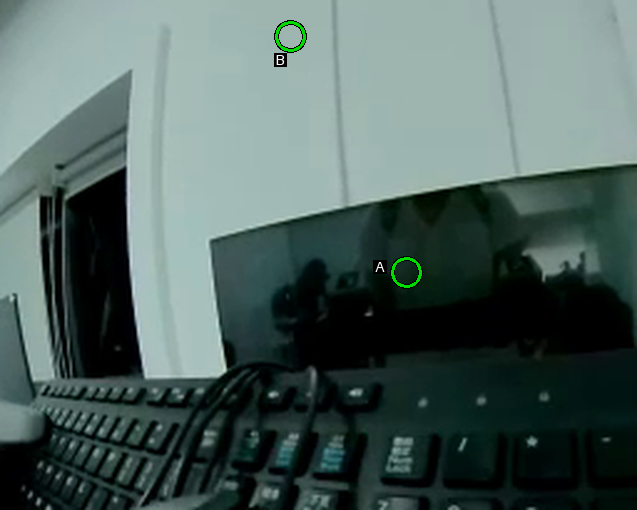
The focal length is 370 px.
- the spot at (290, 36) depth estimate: 78.9cm
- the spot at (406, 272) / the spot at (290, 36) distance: 64.6cm
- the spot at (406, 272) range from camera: 39.2cm
